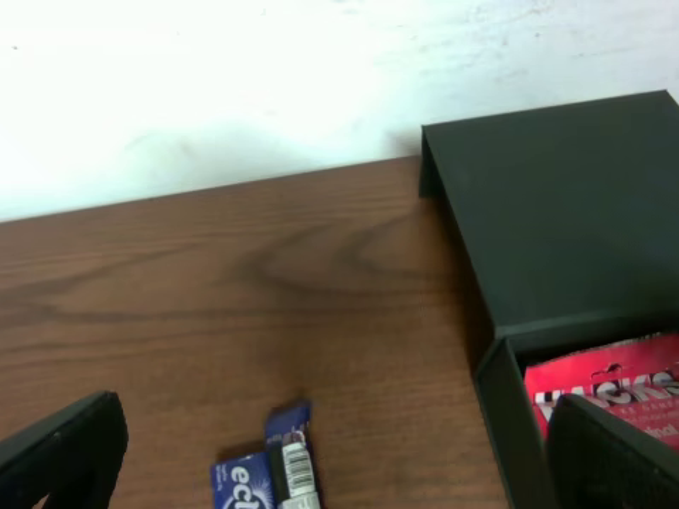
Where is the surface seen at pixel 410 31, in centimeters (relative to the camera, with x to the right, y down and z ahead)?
(6.0, -18.7, 38.5)

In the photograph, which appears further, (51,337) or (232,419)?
(51,337)

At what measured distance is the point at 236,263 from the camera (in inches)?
15.77

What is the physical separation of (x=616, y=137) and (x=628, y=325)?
5.97 inches

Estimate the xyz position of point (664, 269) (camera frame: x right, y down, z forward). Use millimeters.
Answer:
(203, 9, 288)

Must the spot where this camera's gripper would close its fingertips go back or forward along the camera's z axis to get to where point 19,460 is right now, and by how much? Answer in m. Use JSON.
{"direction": "back", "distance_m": 0.030}

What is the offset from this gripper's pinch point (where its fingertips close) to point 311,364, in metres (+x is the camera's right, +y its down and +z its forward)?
(-0.019, 0.049, 0.254)

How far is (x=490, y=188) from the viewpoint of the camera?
0.328 metres

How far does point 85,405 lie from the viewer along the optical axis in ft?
0.274

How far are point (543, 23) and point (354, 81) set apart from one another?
0.558 ft

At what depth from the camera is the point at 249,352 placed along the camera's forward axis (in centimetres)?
35.7

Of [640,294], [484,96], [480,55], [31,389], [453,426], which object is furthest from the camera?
[484,96]

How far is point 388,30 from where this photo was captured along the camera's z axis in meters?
0.381

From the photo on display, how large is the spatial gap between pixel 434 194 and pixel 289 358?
0.199 meters

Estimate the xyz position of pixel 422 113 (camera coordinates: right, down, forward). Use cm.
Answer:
(8.1, -13.8, 45.3)

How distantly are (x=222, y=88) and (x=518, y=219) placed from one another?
10.59 inches

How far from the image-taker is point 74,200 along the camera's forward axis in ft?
1.525

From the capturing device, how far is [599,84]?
458mm

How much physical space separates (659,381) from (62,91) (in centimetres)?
48.5

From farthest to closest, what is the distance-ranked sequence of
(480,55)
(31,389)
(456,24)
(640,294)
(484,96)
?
(484,96)
(480,55)
(456,24)
(31,389)
(640,294)

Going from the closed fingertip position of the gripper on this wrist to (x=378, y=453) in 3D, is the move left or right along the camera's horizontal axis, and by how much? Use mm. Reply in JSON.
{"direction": "right", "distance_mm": 29}

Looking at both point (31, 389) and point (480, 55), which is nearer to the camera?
point (31, 389)

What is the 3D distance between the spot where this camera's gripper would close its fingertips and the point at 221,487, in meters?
0.234

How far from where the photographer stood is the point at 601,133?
35.2 centimetres

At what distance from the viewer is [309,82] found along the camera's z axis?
0.408 m

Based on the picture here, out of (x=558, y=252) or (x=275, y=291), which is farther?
(x=275, y=291)

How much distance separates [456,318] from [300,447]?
0.508 feet
